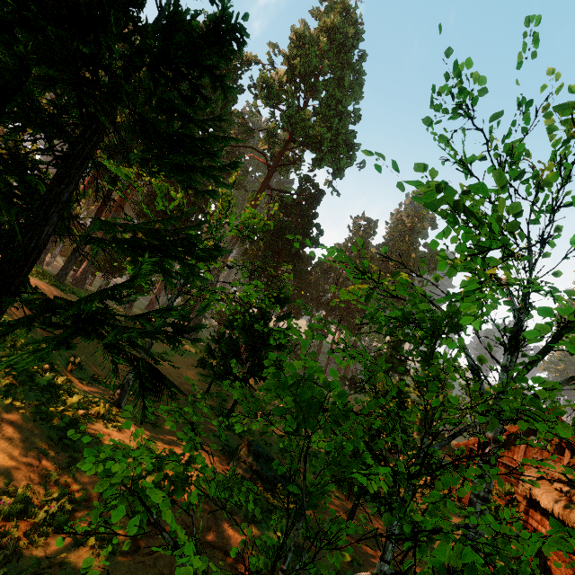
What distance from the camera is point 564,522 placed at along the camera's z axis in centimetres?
1298

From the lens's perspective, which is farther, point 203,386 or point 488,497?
point 203,386

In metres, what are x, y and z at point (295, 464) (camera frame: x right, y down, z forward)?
(0.08, 1.75, 2.83)

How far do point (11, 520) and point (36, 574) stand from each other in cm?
153

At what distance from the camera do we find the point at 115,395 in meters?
13.2

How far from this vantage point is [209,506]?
8.38 metres

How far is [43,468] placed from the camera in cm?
739

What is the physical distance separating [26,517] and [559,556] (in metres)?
20.0

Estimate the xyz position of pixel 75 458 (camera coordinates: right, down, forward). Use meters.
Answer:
(-6.07, 4.89, 8.21)

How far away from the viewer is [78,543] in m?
6.07

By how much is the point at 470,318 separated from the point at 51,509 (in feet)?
30.2

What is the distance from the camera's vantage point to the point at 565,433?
3148 mm

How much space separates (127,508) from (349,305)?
54910mm

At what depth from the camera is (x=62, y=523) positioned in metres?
6.29

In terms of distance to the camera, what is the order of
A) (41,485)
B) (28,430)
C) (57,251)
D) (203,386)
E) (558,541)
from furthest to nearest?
1. (57,251)
2. (203,386)
3. (28,430)
4. (41,485)
5. (558,541)

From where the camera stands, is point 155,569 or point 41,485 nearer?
point 155,569

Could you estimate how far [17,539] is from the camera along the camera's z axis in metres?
5.70

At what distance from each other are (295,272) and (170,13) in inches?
1509

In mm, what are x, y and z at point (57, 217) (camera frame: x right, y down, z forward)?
(-4612, -1394, 5754)

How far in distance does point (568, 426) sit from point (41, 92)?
8858 mm

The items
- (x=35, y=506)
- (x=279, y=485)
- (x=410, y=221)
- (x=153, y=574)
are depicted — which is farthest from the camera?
(x=410, y=221)

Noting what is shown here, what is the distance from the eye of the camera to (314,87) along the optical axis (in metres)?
38.0

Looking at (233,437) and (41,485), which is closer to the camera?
(41,485)
